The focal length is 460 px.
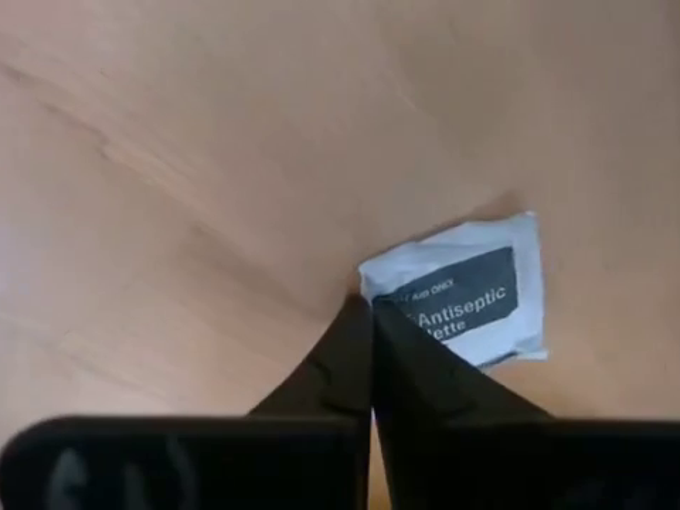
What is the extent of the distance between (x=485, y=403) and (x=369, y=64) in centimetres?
5.4

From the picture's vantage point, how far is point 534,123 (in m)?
0.086

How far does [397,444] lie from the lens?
84 mm

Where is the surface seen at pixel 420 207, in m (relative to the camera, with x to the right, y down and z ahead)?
(0.016, -0.009, 0.092)

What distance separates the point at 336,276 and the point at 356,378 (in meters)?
0.031

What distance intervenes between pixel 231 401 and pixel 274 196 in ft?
0.186

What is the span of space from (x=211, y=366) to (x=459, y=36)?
84 mm

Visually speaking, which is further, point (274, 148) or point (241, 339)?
point (241, 339)

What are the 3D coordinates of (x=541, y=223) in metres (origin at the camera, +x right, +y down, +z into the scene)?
(0.043, -0.007, 0.099)

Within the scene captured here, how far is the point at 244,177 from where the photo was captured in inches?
3.18

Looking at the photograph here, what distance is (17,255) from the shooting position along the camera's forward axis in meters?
0.081

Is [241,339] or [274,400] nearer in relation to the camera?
[274,400]

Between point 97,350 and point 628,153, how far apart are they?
0.384 ft

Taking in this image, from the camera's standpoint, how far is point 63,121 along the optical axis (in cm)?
7.0

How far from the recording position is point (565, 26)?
7.7cm

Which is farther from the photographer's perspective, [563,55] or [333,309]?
[333,309]

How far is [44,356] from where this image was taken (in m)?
0.094

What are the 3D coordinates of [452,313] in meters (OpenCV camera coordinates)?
(0.026, 0.014, 0.107)

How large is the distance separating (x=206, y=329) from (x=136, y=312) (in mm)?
15

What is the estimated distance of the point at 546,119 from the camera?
86mm

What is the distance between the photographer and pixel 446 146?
8.5 centimetres
